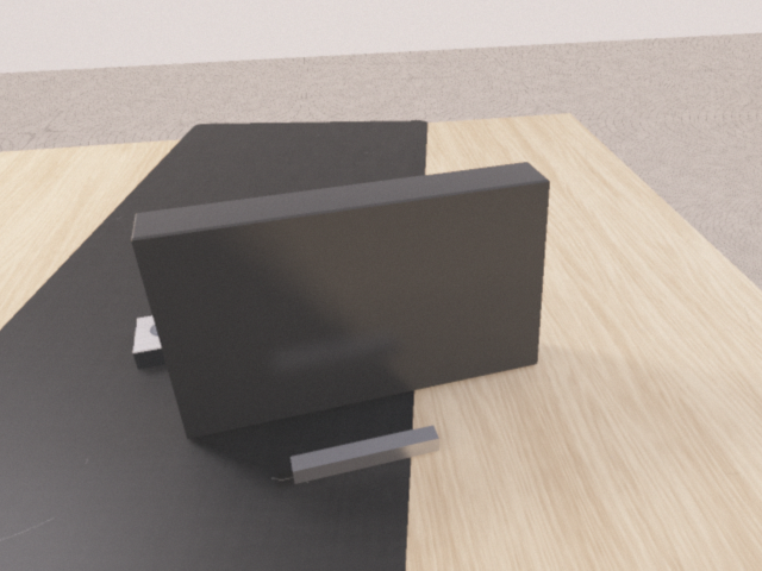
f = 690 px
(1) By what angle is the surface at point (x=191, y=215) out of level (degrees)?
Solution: 0
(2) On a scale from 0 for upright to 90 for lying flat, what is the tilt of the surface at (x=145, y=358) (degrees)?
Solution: 0
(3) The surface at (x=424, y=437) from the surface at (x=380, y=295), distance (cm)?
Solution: 6.2
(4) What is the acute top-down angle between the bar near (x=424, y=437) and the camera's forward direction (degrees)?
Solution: 80
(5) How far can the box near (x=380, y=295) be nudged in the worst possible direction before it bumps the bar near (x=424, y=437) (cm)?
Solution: 3.1
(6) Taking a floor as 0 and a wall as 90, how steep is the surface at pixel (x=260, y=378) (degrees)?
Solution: 90
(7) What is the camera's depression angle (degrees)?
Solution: 31
